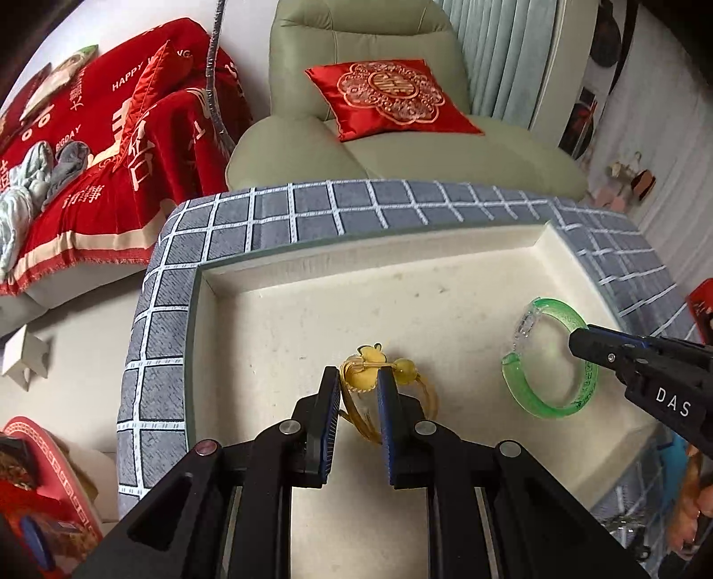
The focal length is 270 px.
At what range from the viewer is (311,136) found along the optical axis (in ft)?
1.625

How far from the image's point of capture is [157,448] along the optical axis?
112mm

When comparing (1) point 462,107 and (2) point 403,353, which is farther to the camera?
(1) point 462,107

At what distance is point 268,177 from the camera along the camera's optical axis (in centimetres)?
39.7

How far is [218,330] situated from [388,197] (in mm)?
194

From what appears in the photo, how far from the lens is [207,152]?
18.84 inches

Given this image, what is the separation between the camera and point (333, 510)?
0.350ft

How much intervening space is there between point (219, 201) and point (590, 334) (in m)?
0.328

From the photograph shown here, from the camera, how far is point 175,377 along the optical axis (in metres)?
0.140

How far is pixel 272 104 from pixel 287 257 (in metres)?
0.901

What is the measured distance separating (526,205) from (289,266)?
0.279 meters

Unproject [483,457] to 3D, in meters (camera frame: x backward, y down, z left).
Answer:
(-0.065, 0.044, -0.036)

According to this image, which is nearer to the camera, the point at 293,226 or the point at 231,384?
the point at 231,384

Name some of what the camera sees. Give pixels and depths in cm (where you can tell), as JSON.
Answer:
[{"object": "green armchair", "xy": [401, 146], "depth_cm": 53.5}, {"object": "cream tray", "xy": [268, 338], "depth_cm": 16.0}, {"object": "bangle", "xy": [547, 356]}, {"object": "red cushion", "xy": [392, 96], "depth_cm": 56.7}, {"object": "red-covered sofa", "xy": [94, 145]}, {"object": "yellow bracelet", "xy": [363, 376]}]

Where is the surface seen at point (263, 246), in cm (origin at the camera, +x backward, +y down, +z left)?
(-21.0, -4.7, 7.8)

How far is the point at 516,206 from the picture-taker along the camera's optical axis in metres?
0.268

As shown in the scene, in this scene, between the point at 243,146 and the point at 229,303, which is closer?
the point at 229,303

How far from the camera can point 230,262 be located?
15.6 cm
